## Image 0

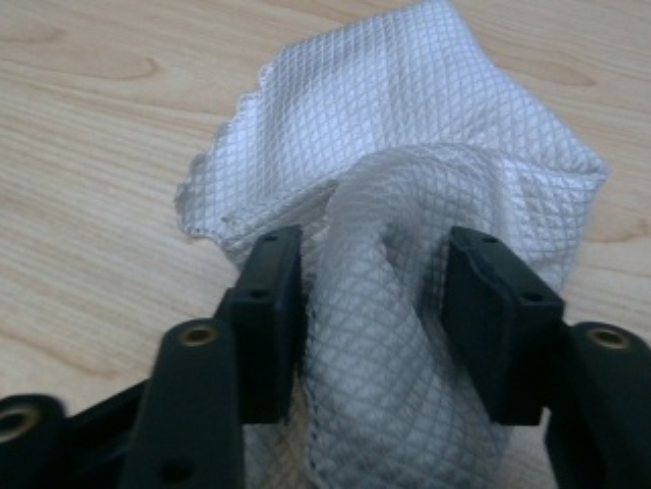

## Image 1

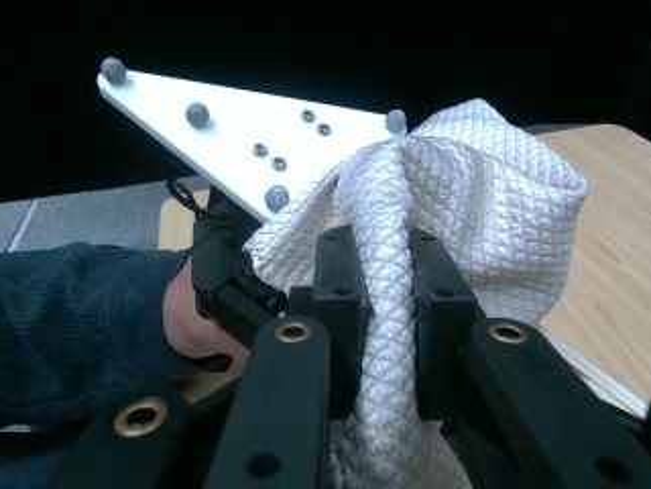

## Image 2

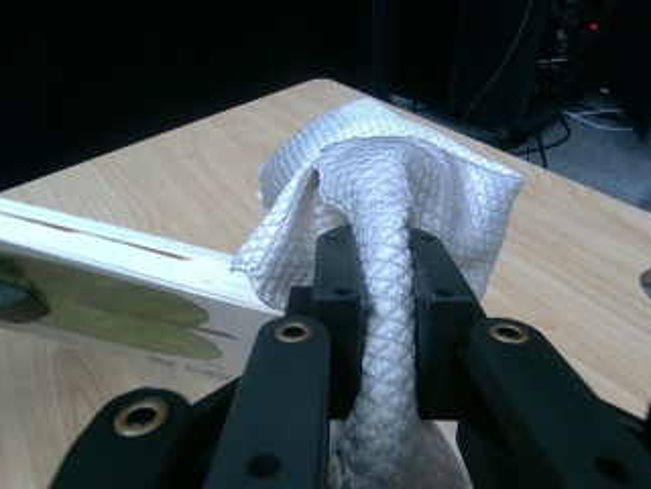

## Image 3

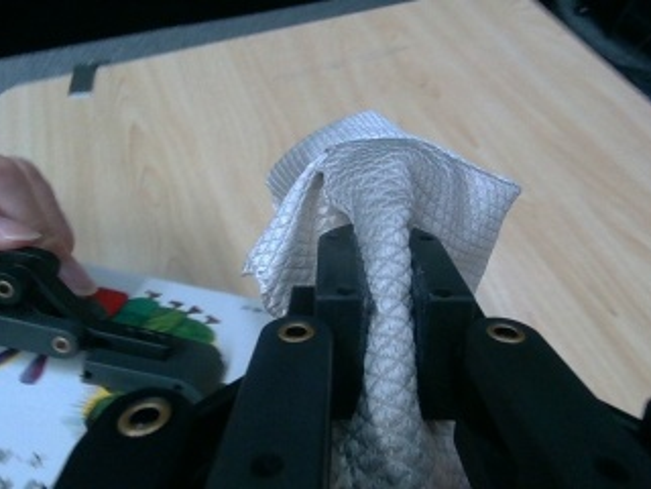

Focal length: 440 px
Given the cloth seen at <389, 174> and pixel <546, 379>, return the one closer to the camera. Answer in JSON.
{"value": "pixel <546, 379>"}
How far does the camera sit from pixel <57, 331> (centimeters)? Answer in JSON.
{"value_cm": 13.3}
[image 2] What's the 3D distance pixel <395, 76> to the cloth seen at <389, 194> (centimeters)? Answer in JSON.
{"value_cm": 155.4}
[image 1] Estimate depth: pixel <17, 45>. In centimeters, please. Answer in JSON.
{"value_cm": 96.3}
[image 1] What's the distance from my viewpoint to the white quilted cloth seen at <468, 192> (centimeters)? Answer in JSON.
{"value_cm": 12.9}
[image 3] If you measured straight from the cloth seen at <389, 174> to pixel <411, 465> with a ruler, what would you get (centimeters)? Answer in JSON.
{"value_cm": 6.8}
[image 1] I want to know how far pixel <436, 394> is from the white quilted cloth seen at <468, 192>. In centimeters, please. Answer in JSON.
{"value_cm": 6.8}
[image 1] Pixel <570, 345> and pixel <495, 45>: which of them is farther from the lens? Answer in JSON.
{"value": "pixel <495, 45>"}
